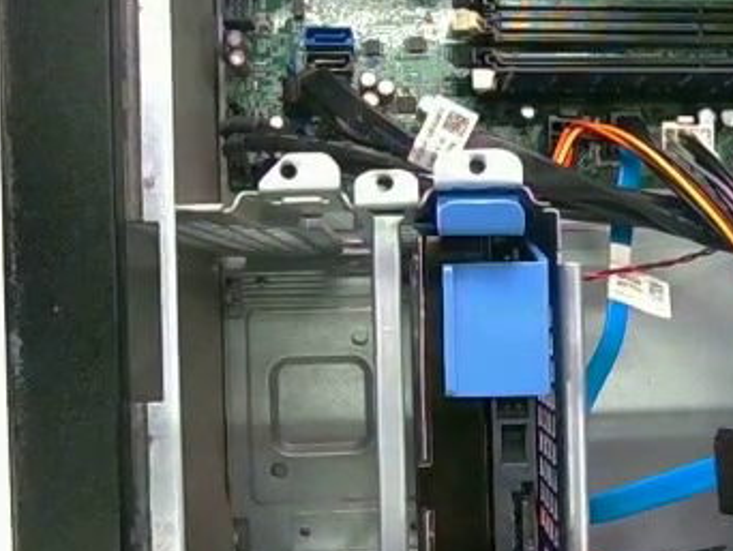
Say whether the bay rails at x=391, y=419 sits closer to the lens than the surface at x=695, y=76 does. (Y/N) Answer: Y.
Give the depth of the disk at x=491, y=320 relative to the camera. Report lengths in cm. Answer: Approx. 16.5 cm.
I want to know how far the surface at x=80, y=106 is from the camera. Report lengths in cm. Answer: Approx. 15.3 cm.
Please report the distance between the lens and the surface at x=245, y=526. Report lengths in cm. Answer: Approx. 31.8 cm.
Tell me the distance from the camera to the surface at x=616, y=436. Report lengths in cm. Answer: Approx. 32.0 cm.
What's the depth of the surface at x=181, y=498 in this frame (cm)? Answer: Approx. 15.8 cm.
